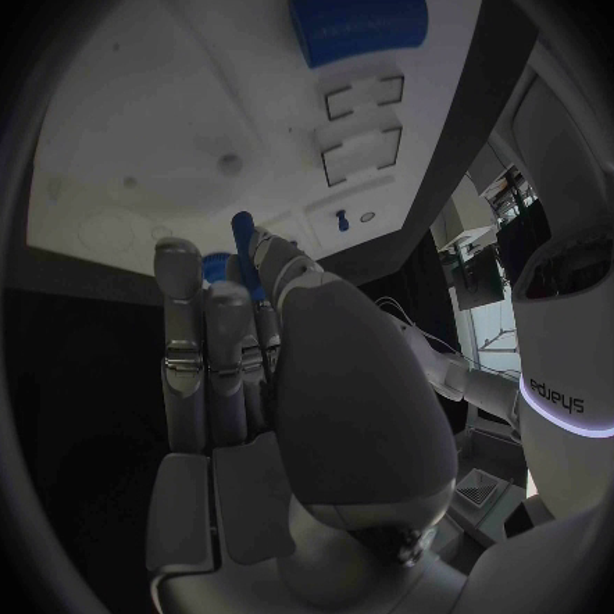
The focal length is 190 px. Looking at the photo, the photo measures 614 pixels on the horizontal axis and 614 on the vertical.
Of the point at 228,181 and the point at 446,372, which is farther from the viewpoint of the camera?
the point at 446,372

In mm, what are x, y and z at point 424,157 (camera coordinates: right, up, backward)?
(135, 140, -166)

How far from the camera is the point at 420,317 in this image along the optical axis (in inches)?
50.37

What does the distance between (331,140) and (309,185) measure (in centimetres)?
6.3

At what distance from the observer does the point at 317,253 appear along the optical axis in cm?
33.5

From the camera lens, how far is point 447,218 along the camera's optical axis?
123.6cm

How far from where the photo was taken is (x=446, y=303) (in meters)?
1.28

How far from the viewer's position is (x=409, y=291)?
132.5 centimetres

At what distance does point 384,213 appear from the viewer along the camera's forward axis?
0.860 feet

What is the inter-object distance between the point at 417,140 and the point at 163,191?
23.3cm

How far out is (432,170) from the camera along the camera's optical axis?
18.8 cm

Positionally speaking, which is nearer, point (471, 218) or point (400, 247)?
point (400, 247)

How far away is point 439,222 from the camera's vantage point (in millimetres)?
1329

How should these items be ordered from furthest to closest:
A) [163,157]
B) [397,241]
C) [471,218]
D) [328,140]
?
1. [471,218]
2. [397,241]
3. [328,140]
4. [163,157]

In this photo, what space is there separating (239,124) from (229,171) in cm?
3.6

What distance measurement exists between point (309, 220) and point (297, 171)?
0.246 ft

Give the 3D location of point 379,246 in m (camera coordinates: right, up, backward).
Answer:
(0.169, 0.114, -0.407)

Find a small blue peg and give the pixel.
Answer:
(243, 247)
